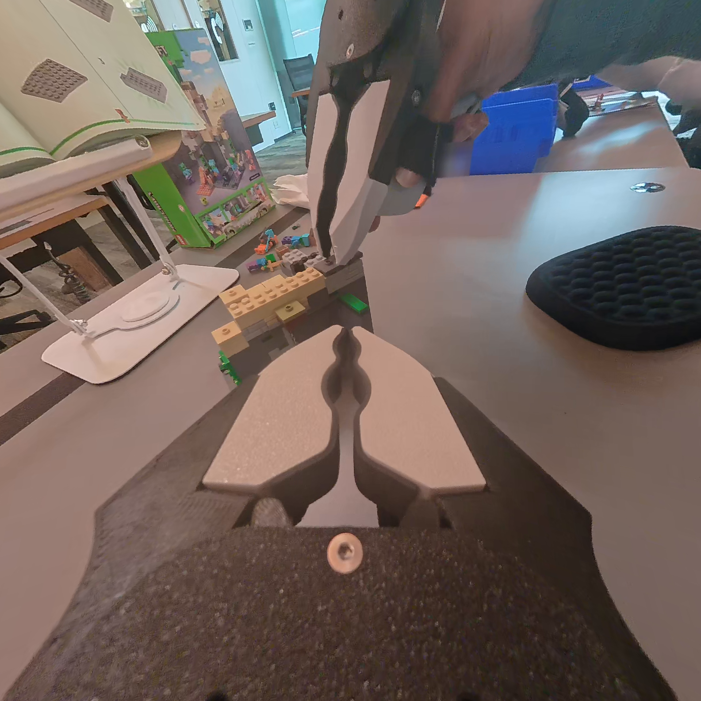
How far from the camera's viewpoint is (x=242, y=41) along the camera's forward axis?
4322 mm

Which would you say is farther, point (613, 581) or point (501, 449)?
point (613, 581)

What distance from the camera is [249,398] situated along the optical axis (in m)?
0.09

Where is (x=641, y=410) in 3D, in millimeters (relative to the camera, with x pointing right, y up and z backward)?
(191, -39, -192)

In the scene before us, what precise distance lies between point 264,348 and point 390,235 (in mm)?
315

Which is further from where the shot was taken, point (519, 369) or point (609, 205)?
point (609, 205)

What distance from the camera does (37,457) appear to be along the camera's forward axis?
25.6 cm

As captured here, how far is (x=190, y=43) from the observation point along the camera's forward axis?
0.44 meters

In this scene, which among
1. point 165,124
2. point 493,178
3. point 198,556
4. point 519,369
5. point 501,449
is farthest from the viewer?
point 493,178

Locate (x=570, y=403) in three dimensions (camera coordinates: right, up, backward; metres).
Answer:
(0.153, -0.037, -0.204)

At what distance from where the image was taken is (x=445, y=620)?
42 mm

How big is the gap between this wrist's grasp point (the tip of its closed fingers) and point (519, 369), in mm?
162

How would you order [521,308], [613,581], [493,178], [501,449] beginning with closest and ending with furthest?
[501,449], [613,581], [521,308], [493,178]

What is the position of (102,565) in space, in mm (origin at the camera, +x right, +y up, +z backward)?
(-42, -36, -50)

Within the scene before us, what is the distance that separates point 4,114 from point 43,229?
1.30 meters

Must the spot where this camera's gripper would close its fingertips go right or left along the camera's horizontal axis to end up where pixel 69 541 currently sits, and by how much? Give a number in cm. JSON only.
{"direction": "left", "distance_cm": 18.8}

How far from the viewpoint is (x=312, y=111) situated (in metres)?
0.19

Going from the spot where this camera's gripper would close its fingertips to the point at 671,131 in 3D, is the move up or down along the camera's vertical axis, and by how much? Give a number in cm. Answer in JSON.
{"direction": "up", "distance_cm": 40.2}

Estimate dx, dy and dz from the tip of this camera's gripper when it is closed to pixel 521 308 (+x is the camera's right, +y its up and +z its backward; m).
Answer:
(0.163, 0.031, -0.135)

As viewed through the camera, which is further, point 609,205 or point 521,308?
point 609,205

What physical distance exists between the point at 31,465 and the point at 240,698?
13.38 inches

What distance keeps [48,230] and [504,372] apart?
5.711ft

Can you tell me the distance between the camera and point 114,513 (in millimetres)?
204

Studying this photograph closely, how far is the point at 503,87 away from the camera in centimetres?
18.5

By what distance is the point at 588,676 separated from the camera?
0.124ft

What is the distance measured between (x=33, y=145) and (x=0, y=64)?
67mm

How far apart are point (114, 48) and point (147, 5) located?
533.3cm
